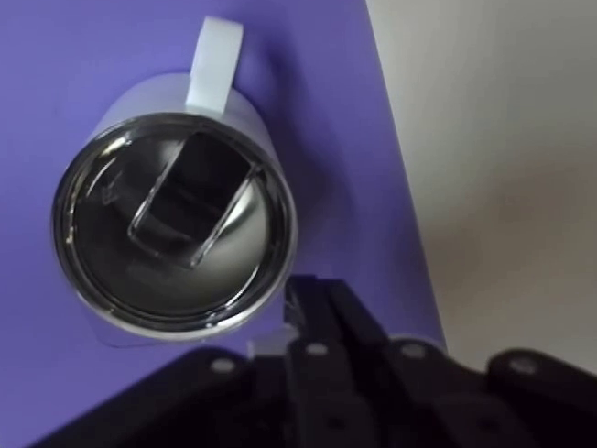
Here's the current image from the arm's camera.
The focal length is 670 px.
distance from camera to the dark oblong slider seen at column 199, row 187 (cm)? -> 24 centimeters
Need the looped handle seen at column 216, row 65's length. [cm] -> 3 centimeters
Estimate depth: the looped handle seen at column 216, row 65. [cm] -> 23 centimeters
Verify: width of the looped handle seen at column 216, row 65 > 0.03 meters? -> Nope
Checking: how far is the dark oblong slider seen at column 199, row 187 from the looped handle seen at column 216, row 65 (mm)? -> 42 millimeters
